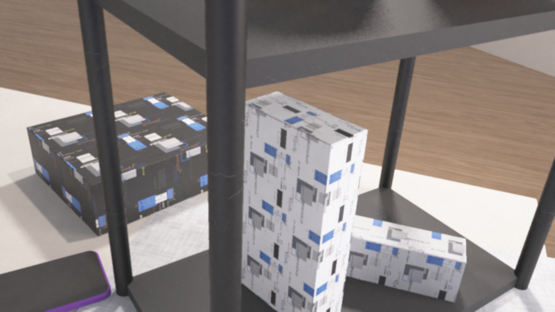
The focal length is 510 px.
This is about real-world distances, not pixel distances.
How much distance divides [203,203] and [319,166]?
29.5cm

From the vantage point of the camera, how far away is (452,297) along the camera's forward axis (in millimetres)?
478

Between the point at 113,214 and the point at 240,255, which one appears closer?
the point at 240,255

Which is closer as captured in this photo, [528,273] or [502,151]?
[528,273]

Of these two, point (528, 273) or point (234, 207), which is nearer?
point (234, 207)

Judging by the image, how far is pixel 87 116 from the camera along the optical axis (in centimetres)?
67.3

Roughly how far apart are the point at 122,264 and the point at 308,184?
20.2cm

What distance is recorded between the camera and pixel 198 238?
566 millimetres

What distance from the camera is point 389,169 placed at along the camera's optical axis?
64.0cm

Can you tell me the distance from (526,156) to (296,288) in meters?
2.610

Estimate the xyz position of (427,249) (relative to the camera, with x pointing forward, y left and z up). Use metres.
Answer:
(0.470, -0.138, -0.086)

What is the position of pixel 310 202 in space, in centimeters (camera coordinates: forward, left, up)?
(38.0, -2.4, -3.5)

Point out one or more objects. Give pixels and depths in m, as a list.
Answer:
- box (146, 156): 0.586 m

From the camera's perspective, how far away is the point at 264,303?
1.533 ft

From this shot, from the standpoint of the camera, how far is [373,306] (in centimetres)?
47.1

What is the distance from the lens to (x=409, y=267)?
477 millimetres

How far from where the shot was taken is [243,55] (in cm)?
20.8

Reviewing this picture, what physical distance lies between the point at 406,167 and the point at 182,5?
233.7 cm
